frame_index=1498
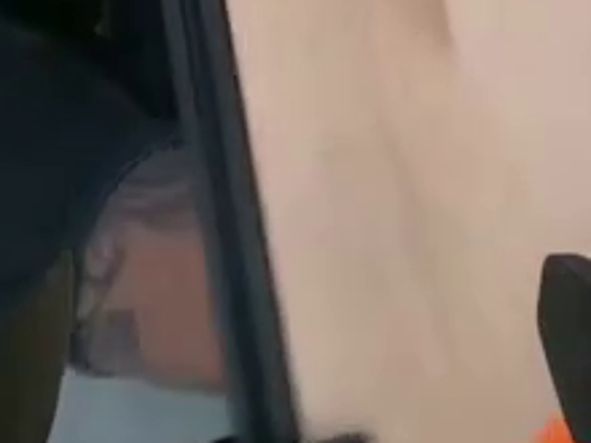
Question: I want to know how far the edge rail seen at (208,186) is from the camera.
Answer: 8.9 in

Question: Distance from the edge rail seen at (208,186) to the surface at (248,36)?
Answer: 1.6 in

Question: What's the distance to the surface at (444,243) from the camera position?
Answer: 7.6 in

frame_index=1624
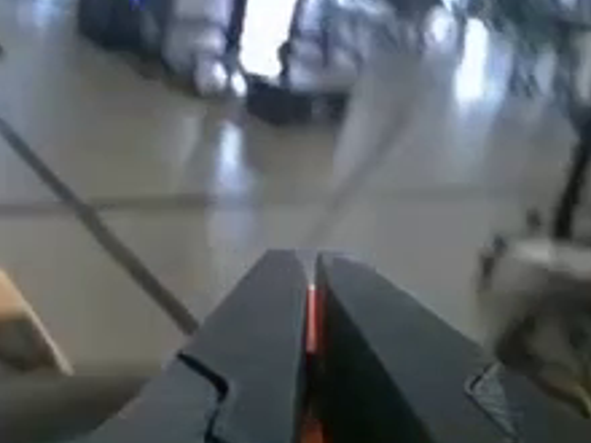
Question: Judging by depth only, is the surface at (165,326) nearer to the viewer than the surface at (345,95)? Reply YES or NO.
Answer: YES

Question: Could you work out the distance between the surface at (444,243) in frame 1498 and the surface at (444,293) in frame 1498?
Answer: 0.4 in

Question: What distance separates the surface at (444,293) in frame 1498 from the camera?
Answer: 7.6 in

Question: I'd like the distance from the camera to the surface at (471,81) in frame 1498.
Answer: 7.4 in

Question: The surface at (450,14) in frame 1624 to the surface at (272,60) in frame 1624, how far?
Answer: 39.0 in

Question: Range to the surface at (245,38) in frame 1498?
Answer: 8.6 in

